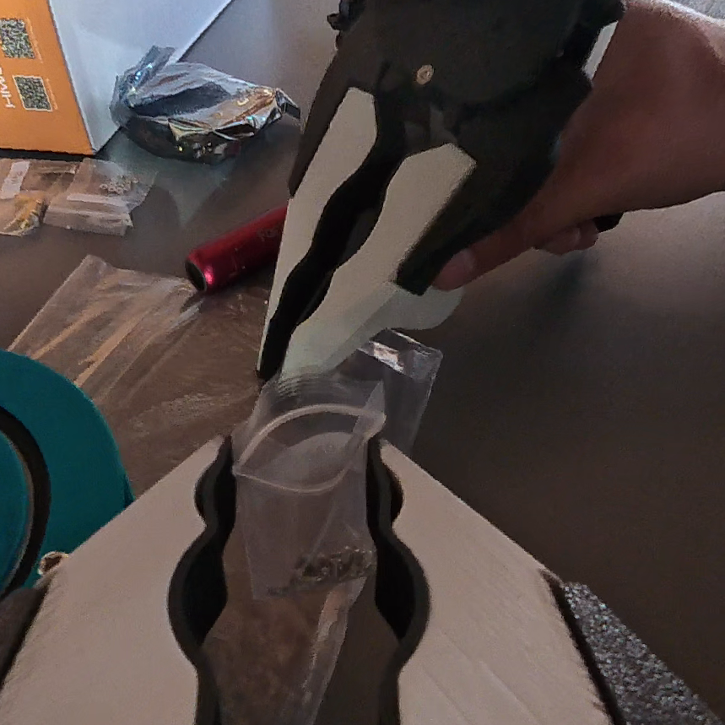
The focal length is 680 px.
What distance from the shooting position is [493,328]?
29.6cm

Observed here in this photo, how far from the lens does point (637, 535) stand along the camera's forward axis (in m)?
0.221

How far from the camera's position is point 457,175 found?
22.3cm

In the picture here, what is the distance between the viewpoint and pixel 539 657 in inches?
3.09

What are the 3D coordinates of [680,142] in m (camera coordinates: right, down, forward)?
(0.105, -0.067, 0.257)

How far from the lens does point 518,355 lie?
11.18 inches

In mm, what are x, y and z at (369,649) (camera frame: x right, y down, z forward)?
(2, 85, 187)

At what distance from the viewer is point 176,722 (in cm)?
6.5

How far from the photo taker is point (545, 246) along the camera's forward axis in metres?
0.288

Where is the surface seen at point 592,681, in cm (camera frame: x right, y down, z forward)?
(2.7, 3.8, 7.5)

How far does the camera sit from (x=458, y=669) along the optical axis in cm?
7.6

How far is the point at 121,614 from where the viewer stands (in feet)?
0.265
